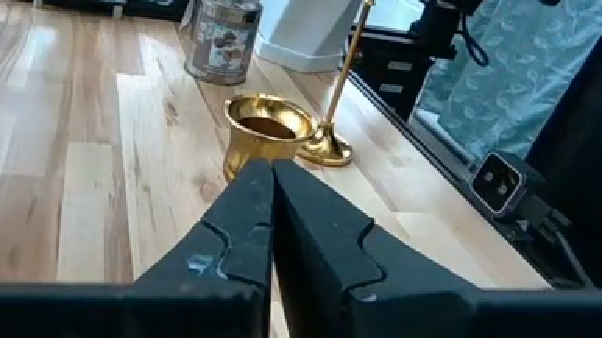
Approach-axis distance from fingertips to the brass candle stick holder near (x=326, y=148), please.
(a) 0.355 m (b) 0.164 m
a
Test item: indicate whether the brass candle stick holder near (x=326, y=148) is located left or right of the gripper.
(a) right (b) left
a
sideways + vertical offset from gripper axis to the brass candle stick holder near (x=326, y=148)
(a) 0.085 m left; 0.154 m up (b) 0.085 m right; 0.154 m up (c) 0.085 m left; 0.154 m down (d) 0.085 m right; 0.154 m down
d
